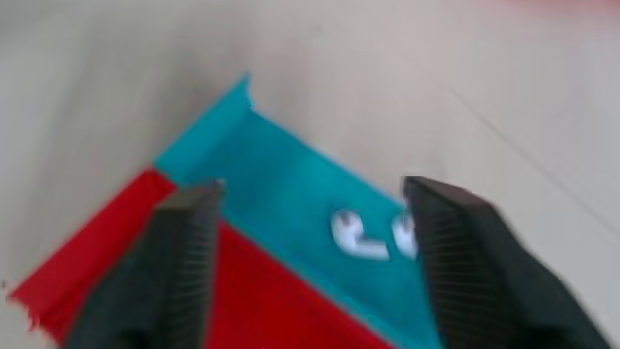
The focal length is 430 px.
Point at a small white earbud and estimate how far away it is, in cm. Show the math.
Location: (346, 223)
Endpoints: (333, 215), (376, 259)
Size in the image = √((376 − 333)² + (259 − 215)²) = 62 px
True size ≈ 3.1 cm
Depth = focal length × true size ÷ size in the image = 430 × 3.1 ÷ 62 = 21.5 cm
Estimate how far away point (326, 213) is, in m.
0.225
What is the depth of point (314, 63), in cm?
29.9
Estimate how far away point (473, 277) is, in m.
0.068
